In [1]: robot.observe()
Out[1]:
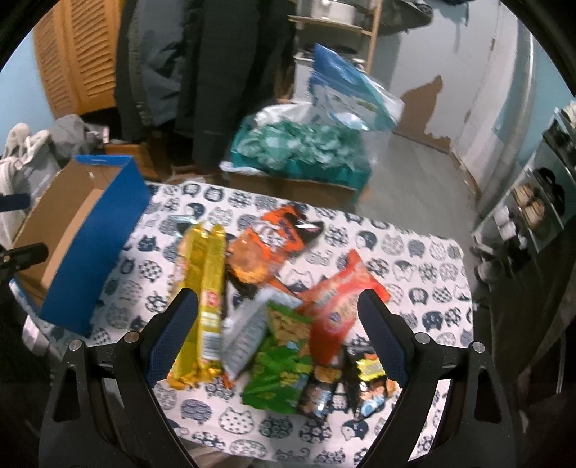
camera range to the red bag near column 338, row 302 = 28.0 centimeters.
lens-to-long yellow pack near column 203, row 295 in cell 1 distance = 25.5 centimeters.
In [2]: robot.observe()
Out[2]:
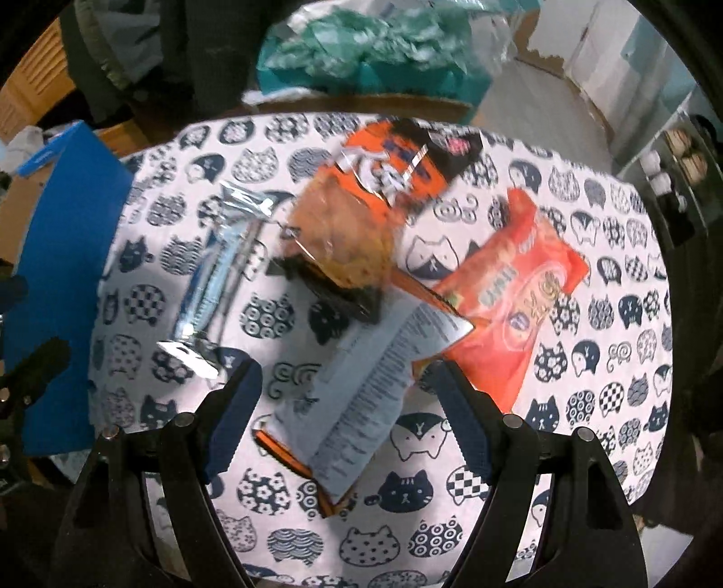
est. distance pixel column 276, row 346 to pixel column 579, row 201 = 32.0 centimeters.
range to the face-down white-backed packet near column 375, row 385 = 14.0 centimeters.
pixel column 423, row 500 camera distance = 15.3 centimeters.
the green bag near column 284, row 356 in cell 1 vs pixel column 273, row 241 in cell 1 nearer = The green bag near column 284, row 356 in cell 1.
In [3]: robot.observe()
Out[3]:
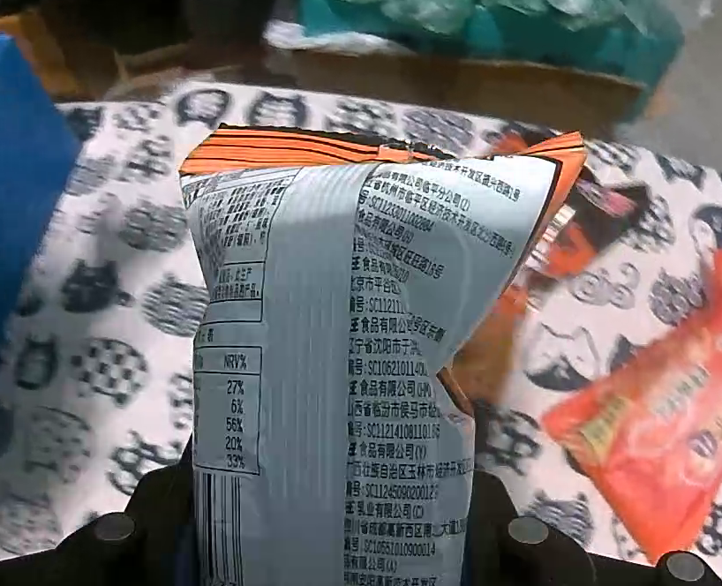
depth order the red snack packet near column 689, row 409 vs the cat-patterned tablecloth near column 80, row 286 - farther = The cat-patterned tablecloth.
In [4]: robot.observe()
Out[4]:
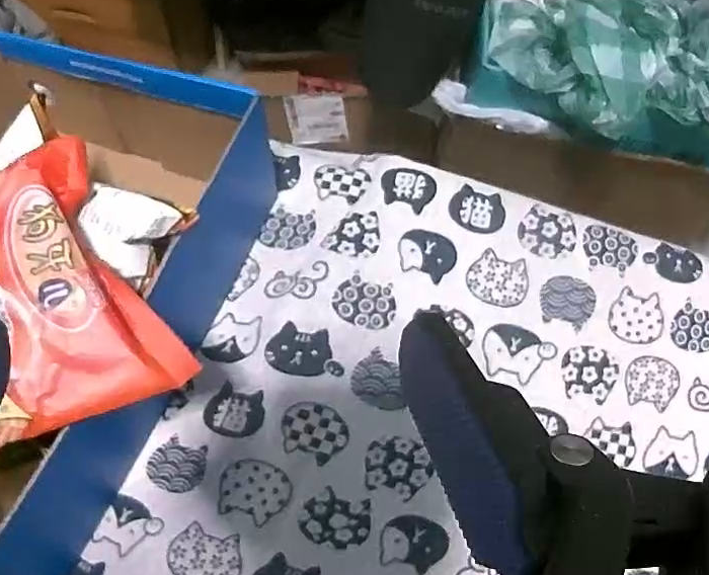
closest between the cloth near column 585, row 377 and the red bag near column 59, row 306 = The red bag.
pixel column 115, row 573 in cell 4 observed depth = 31.3 centimeters.
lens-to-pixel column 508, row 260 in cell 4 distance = 40.9 centimeters.
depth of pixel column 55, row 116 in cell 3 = 28.9 centimeters.
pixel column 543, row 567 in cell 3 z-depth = 7.0 centimeters.
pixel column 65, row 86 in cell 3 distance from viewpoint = 78.8 centimeters.
